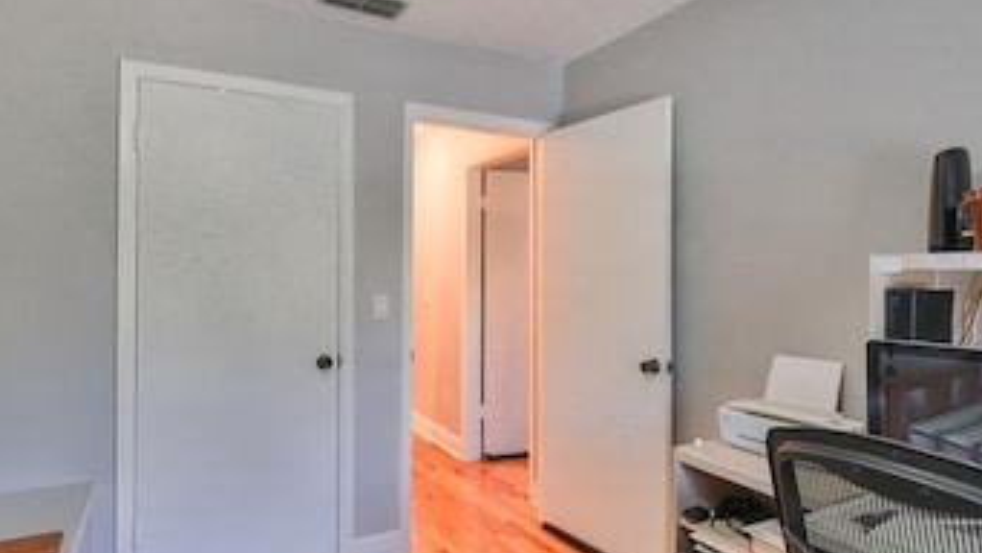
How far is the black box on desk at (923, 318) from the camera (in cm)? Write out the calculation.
Endpoints: (882, 314), (954, 314)
True size ≈ 17.3 cm
Size in the image = 954 - 882 = 72 px
Focal length ≈ 640 px
Depth = focal length * true size / size in the image = 640 * 17.3 / 72 = 153.8 cm
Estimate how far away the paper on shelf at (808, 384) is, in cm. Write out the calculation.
Endpoints: (766, 379), (842, 388)
True size ≈ 24.2 cm
Size in the image = sqrt((842 - 766)^2 + (388 - 379)^2) = 77 px
Depth = focal length * true size / size in the image = 640 * 24.2 / 77 = 201.1 cm
